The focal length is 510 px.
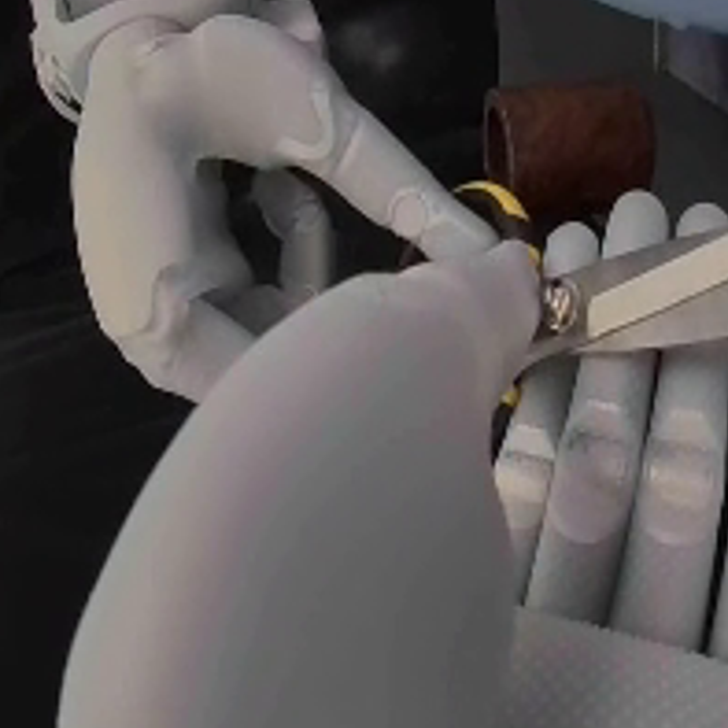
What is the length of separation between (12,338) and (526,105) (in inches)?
55.48

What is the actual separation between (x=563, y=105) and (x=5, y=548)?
0.96 metres

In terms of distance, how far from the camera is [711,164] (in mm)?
236

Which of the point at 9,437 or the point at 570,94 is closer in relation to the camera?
the point at 570,94

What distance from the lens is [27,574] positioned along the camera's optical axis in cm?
69.6

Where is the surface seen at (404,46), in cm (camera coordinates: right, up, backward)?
(9.1, 62.7, -114.0)

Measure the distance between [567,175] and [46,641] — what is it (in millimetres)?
792

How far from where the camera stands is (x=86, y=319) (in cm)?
115.7

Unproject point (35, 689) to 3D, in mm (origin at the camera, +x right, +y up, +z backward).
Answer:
(-462, -356, -565)

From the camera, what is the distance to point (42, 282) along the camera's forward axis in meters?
1.29

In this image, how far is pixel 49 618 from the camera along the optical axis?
63.6 centimetres

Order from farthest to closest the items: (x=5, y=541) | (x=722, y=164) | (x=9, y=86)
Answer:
(x=9, y=86) > (x=5, y=541) > (x=722, y=164)

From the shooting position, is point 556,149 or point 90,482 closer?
point 556,149

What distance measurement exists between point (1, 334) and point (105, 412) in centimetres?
64.1

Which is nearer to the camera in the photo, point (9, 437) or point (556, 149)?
point (556, 149)

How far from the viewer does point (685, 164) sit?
10.40 inches

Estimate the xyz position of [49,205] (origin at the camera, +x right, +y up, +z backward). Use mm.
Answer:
(-875, 345, -1228)

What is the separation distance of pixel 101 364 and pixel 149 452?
1.037ft

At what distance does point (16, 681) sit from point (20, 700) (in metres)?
0.03

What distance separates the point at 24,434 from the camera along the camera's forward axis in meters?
0.93

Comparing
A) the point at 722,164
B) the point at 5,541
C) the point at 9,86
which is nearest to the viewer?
the point at 722,164

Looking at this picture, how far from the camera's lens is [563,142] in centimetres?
29.7

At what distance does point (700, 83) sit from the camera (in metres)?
0.23
